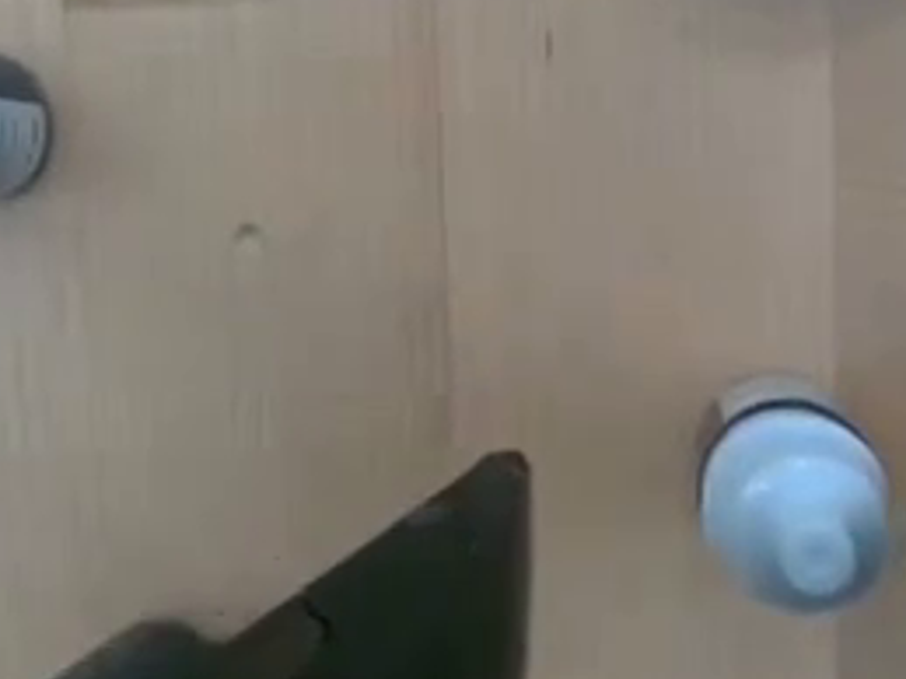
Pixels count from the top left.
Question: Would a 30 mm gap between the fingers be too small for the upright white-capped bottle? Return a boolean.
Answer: False

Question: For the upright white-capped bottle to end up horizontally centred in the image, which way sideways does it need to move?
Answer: Left.

